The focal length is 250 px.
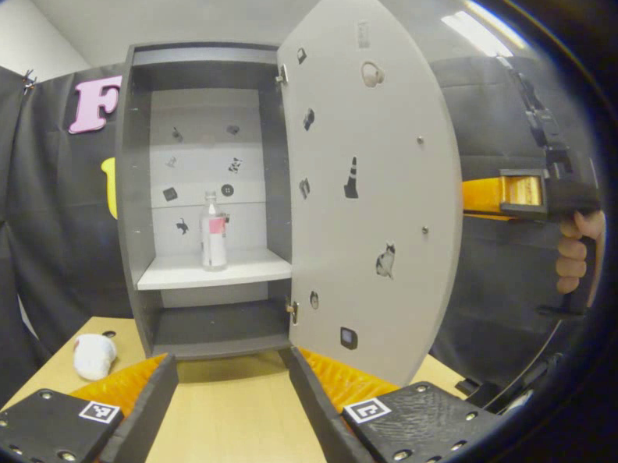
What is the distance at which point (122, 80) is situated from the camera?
13.02 inches

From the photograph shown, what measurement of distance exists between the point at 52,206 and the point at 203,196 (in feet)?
2.222

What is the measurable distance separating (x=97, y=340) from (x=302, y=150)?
0.784 meters

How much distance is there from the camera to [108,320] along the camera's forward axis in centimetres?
72.9

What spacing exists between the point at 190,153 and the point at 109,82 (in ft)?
2.230

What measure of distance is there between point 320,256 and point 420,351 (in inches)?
10.27

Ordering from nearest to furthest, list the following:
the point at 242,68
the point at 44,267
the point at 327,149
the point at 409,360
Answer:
the point at 409,360 → the point at 327,149 → the point at 242,68 → the point at 44,267

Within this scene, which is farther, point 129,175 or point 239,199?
point 239,199

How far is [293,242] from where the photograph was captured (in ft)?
1.809

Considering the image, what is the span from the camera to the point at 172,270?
0.538 meters

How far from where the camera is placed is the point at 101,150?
2.240 ft

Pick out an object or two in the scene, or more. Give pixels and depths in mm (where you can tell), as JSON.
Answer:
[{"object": "wooden table", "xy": [226, 421]}, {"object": "bottle", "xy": [213, 231], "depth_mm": 544}, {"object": "cabinet door", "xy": [367, 187], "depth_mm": 317}]

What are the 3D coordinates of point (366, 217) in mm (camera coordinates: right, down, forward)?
(77, -20, 325)

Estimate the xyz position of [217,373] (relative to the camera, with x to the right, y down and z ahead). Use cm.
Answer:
(-22.7, 46.9, 57.0)

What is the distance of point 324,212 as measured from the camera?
42.1 centimetres

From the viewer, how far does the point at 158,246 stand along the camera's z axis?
0.685 metres

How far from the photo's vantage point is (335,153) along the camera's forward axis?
368 millimetres

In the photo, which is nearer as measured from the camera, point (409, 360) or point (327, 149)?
point (409, 360)
